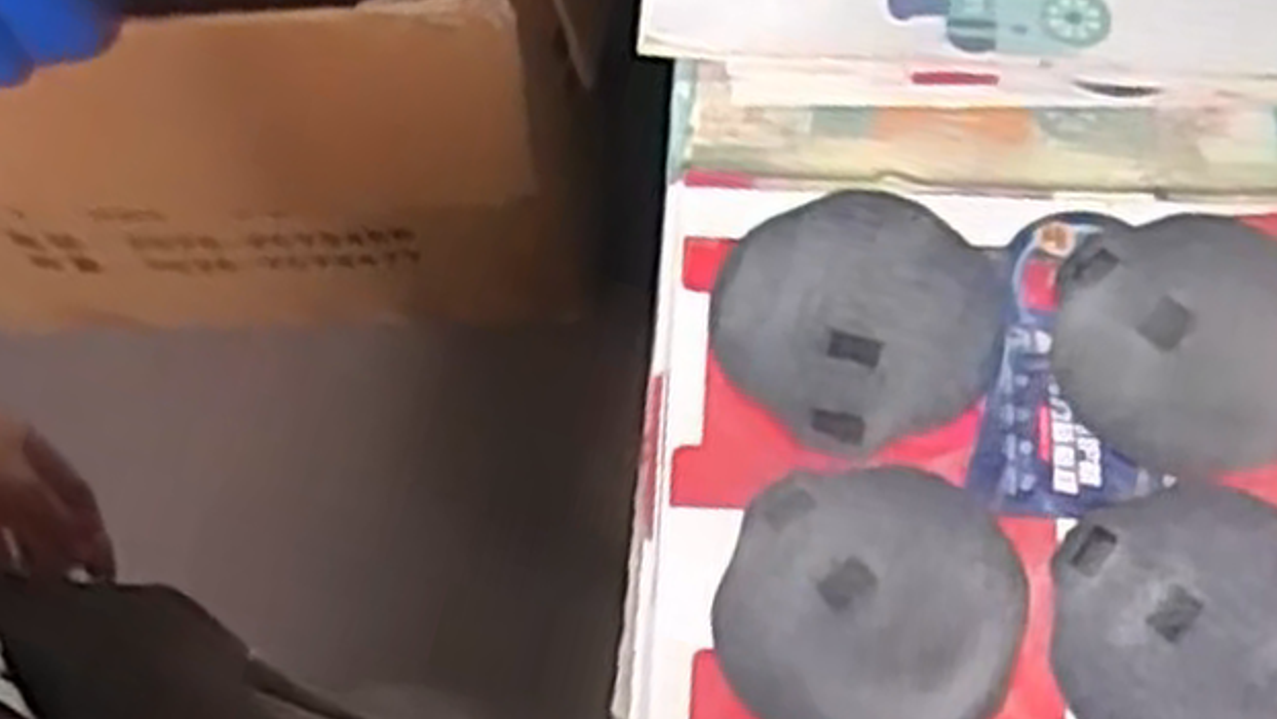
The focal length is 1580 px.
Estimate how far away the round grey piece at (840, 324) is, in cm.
82.4
